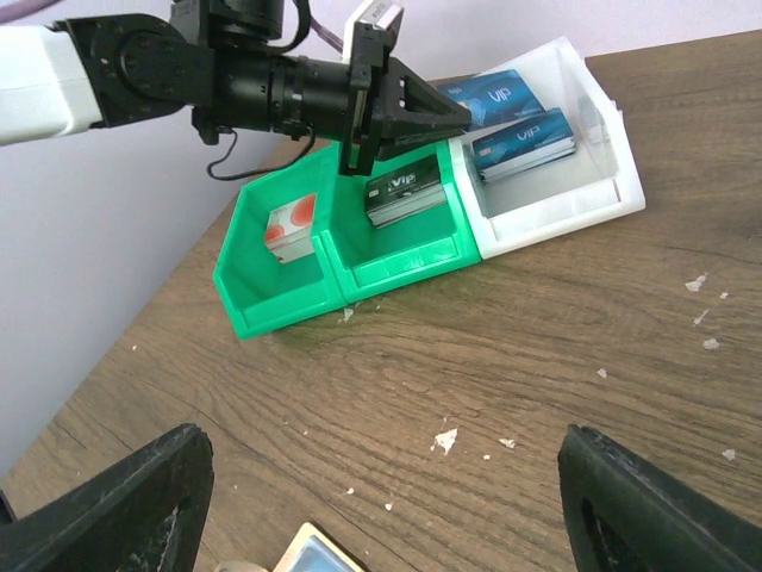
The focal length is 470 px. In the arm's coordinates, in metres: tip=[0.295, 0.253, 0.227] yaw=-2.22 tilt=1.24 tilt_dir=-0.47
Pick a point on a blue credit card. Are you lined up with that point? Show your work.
Blue credit card: pixel (498, 98)
Spot straight below the gripper: below the picture
Offset right in the picture ≈ 0.048 m
Offset up in the picture ≈ 0.347 m
Picture right, in the arm's axes = (cos(yaw), sin(yaw)) = (cos(-2.22), sin(-2.22)) = (-0.605, -0.797)
Picture up, in the arm's axes = (-sin(yaw), cos(yaw)) = (0.797, -0.605)
Move = offset right × picture right + offset up × picture up = 0.048 × (-0.605, -0.797) + 0.347 × (0.797, -0.605) = (0.248, -0.248) m
Goal = tip + move = (0.295, 0.253) + (0.248, -0.248) = (0.543, 0.005) m
Length of the move = √(0.248² + (-0.248)²) = 0.351 m
Lined up (within 0.02 m)? 0.351 ≥ 0.02, so no
